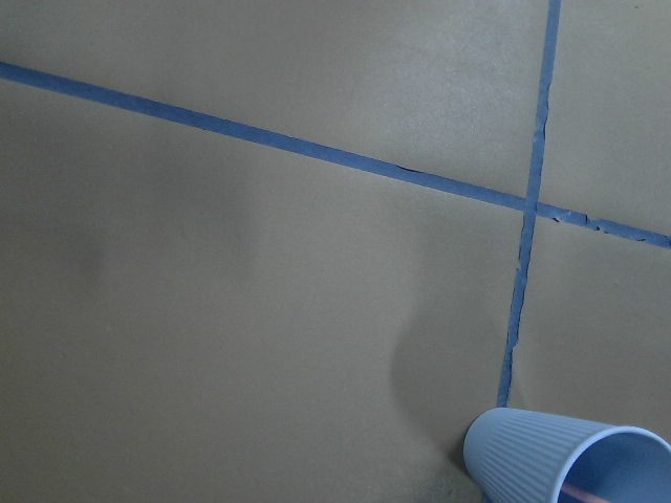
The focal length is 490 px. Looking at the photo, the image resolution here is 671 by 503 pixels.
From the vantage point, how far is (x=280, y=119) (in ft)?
1.05

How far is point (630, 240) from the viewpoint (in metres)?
0.37

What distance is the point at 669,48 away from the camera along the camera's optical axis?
39.9cm

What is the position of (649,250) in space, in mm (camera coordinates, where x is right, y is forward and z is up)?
(243, 378, 3)

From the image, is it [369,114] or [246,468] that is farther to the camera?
[369,114]

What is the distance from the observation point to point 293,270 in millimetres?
314

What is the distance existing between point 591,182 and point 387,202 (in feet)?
0.54

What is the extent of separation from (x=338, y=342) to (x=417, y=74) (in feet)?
0.64

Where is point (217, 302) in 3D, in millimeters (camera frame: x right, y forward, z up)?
(-73, 302, -30)

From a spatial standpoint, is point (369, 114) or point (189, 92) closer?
point (189, 92)

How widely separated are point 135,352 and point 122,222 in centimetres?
7.8

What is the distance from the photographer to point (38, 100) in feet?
0.94

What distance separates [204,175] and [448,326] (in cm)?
19.0

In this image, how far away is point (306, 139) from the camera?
1.059 ft

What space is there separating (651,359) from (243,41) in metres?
0.38

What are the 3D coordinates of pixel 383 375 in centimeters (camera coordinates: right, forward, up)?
(3.1, 32.2, -8.0)

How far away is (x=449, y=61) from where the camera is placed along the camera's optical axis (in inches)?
13.84

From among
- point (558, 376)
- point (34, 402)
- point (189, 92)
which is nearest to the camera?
point (34, 402)

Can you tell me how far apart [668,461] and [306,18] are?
0.34 m

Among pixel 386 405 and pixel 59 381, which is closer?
pixel 59 381

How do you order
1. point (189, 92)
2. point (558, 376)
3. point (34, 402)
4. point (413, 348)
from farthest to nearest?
point (558, 376), point (413, 348), point (189, 92), point (34, 402)

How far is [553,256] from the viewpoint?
358 millimetres

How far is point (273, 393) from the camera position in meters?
0.30
